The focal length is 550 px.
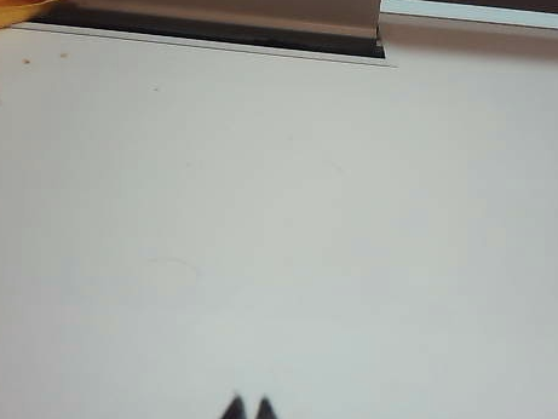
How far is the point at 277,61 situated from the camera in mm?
516

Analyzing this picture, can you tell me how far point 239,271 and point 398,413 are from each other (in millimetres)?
107

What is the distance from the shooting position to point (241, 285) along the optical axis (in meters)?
0.283

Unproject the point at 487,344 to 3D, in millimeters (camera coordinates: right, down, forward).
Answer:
(100, 65, 263)

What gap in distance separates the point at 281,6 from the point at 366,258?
15.32 inches

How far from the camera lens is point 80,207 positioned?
325 mm

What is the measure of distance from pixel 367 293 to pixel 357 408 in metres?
0.067

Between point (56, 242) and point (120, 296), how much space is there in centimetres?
5.5

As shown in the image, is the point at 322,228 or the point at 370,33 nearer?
the point at 322,228

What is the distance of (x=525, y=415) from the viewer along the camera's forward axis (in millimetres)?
234

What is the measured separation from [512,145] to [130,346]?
318 mm

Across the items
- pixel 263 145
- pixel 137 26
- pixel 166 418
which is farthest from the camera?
pixel 137 26

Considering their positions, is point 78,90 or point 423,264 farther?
point 78,90

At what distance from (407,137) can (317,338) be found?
211mm

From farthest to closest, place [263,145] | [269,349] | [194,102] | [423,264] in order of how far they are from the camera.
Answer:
[194,102] > [263,145] > [423,264] > [269,349]

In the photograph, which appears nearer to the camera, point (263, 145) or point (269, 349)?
point (269, 349)

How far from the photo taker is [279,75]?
1.608 feet

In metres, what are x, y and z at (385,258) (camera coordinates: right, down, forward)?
(0.060, 0.028, 0.306)

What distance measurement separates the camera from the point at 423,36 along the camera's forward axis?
596 mm

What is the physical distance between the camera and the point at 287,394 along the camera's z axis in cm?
23.5

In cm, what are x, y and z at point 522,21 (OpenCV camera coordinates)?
(29.5, -22.8, 65.3)

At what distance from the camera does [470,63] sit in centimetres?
54.3

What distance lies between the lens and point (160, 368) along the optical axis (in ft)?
0.795
